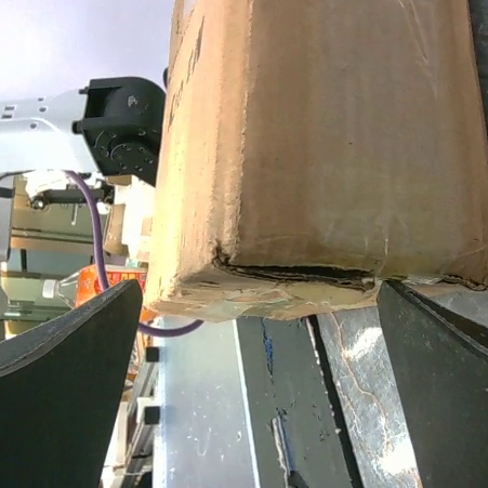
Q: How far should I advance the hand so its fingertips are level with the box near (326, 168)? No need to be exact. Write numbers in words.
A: one centimetre
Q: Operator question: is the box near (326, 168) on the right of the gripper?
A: yes
